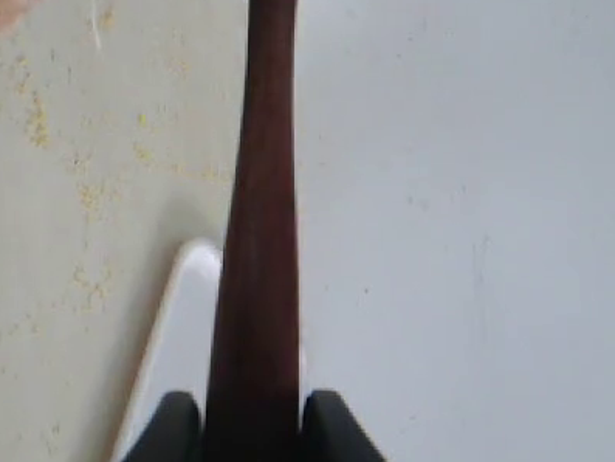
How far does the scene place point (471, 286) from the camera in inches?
21.12

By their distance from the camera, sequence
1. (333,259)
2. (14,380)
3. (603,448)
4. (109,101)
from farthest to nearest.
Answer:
(333,259), (603,448), (109,101), (14,380)

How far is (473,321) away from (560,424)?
0.087m

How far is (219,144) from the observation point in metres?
0.518

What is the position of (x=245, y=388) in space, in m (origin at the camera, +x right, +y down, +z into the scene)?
(-0.009, 0.022, 0.104)

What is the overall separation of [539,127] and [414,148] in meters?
0.082

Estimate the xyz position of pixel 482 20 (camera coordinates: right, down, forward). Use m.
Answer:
(0.111, -0.134, 0.501)

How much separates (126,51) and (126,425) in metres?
0.207

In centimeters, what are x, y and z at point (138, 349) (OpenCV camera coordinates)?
(-9.4, 6.6, 41.7)

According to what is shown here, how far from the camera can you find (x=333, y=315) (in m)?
0.589

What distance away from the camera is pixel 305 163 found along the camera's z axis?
0.573 metres

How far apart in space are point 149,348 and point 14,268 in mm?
106

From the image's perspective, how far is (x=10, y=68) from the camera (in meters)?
0.346

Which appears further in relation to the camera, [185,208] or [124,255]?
[185,208]

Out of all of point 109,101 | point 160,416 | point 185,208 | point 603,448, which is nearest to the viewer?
point 160,416

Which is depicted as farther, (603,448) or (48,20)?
(603,448)

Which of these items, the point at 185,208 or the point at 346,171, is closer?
the point at 185,208

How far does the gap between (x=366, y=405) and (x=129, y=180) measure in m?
0.276

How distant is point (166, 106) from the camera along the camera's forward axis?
46.2 centimetres

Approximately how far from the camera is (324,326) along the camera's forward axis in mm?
594

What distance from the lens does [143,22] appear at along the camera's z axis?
1.468 feet

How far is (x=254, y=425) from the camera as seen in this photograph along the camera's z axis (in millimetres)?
103

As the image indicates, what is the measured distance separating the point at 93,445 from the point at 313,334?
0.250 metres
